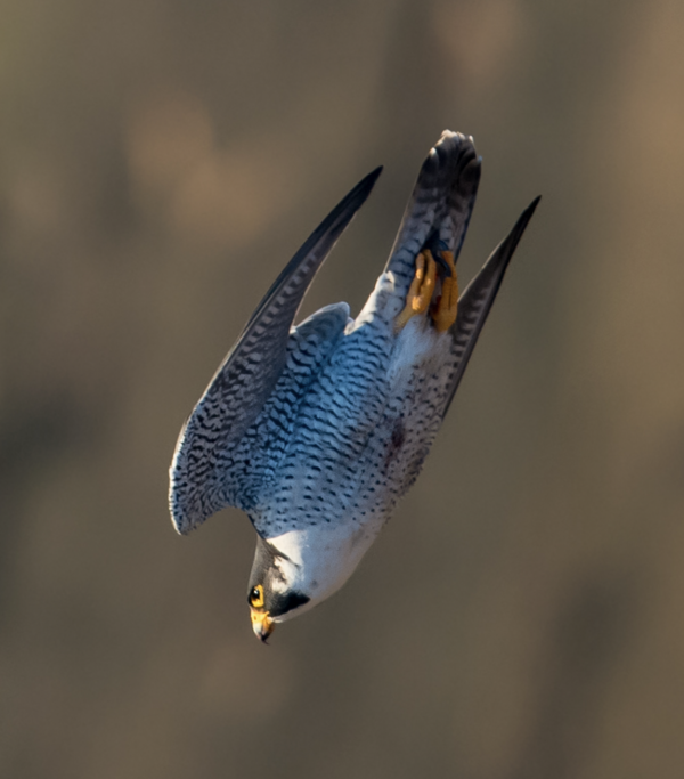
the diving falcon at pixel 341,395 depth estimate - 91.6 cm.
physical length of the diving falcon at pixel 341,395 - 42.0 cm.
